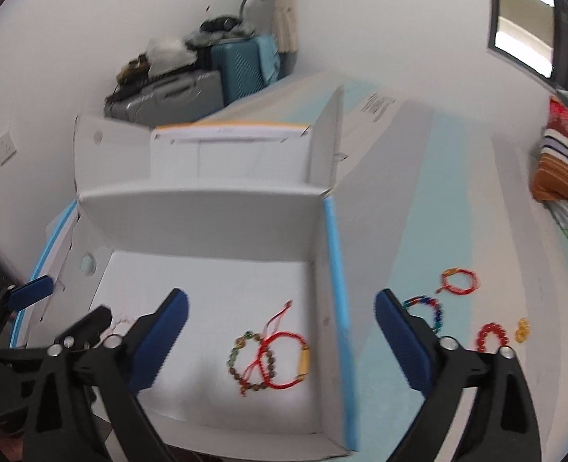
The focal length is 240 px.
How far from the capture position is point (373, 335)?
252 mm

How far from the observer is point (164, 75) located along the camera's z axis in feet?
2.22

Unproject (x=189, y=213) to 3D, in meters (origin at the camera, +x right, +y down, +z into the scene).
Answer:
(-0.108, -0.020, 0.260)

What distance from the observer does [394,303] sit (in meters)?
0.09

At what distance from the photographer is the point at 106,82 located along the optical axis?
59.6cm

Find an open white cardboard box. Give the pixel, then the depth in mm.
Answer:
(214, 215), 262 mm

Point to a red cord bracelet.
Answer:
[460, 281]

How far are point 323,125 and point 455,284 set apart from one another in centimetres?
30.6

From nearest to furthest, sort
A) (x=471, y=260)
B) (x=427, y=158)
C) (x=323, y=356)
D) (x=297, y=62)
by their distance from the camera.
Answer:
(x=323, y=356) < (x=471, y=260) < (x=427, y=158) < (x=297, y=62)

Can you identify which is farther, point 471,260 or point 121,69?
point 121,69

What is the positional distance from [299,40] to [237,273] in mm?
1259

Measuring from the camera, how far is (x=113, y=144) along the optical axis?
30.9 cm

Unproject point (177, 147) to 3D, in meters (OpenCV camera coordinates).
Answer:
(-0.218, -0.169, 0.437)

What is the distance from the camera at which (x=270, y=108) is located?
2.482 feet

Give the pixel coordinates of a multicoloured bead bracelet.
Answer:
(432, 313)

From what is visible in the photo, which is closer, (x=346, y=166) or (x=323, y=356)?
(x=323, y=356)

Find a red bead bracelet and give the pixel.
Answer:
(492, 335)

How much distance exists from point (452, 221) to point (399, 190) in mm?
133

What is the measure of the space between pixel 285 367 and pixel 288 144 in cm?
37.6

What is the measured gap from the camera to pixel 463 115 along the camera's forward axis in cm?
77.8

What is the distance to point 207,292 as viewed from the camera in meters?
0.29
